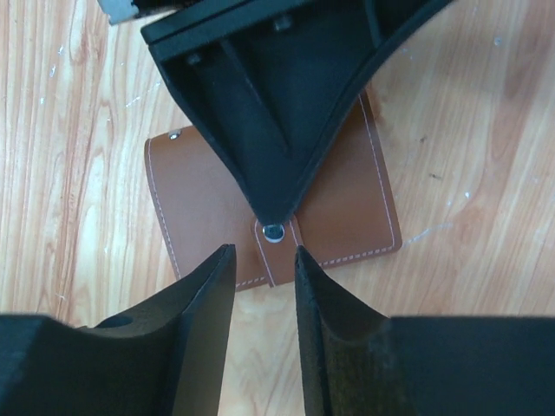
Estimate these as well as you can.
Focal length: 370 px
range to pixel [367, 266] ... 19 centimeters
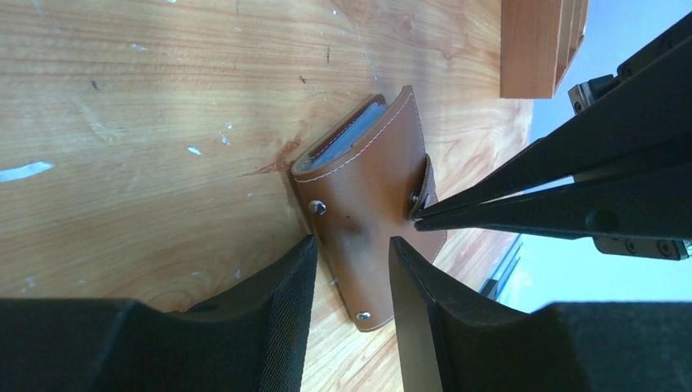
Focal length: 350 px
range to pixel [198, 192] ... 11 centimeters
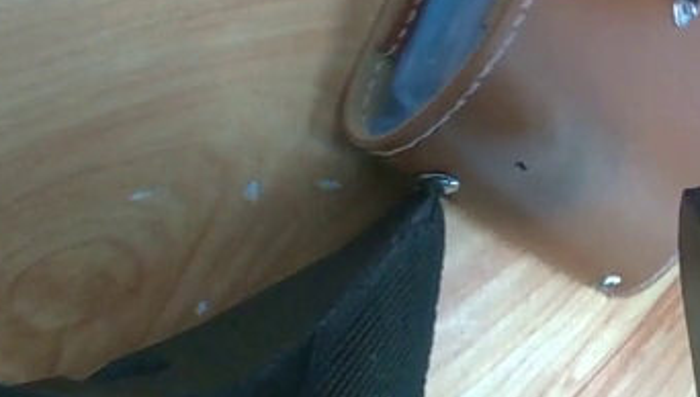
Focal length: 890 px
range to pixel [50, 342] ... 11 centimeters
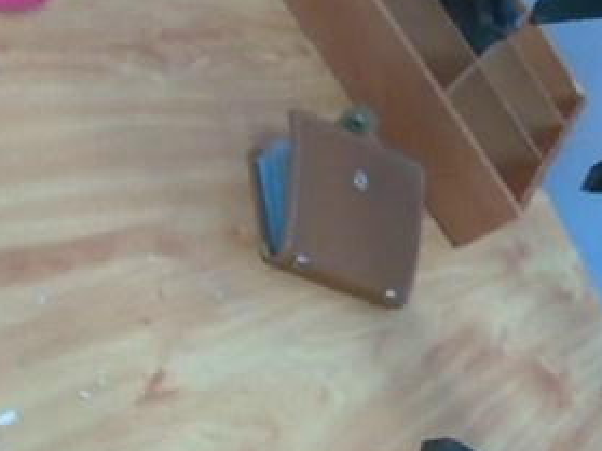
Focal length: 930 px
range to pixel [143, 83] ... 46 centimeters
